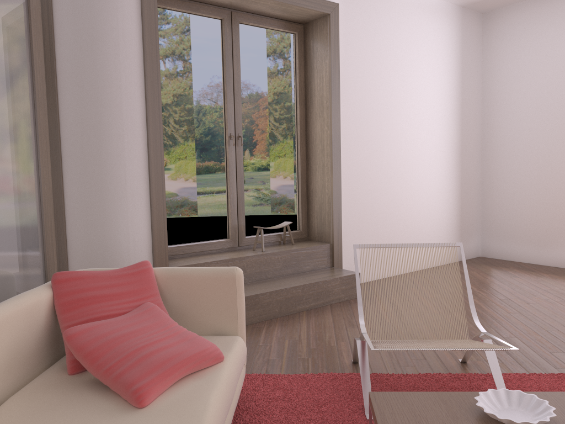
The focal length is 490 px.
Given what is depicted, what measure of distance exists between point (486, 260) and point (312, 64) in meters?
3.47

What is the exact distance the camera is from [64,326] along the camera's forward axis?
6.82 feet

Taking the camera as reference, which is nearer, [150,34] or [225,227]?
[150,34]

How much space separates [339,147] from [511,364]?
265cm

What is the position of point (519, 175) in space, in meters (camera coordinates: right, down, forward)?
(3.00, -0.46, 6.20)

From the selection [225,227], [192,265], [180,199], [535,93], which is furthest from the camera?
[535,93]

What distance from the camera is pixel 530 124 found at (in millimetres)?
6042

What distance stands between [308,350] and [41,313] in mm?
1851

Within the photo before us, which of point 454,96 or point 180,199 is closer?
point 180,199

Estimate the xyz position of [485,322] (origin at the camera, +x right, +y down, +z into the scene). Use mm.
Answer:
(1616, 875, 3889)

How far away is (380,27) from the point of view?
5286 millimetres

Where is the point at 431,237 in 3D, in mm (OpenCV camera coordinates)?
(1839, 309, 6030)

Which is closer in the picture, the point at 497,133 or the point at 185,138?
the point at 185,138

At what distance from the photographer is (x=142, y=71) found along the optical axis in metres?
3.73

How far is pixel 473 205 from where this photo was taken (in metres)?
6.55

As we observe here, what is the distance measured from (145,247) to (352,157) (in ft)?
7.83

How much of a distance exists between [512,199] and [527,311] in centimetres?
253

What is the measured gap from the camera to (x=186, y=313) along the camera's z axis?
2468 millimetres

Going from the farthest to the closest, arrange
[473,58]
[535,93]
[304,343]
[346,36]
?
[473,58] → [535,93] → [346,36] → [304,343]

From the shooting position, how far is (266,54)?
4852 millimetres

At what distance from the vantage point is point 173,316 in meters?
2.47

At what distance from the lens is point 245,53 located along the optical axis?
185 inches

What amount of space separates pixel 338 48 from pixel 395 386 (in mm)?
3376
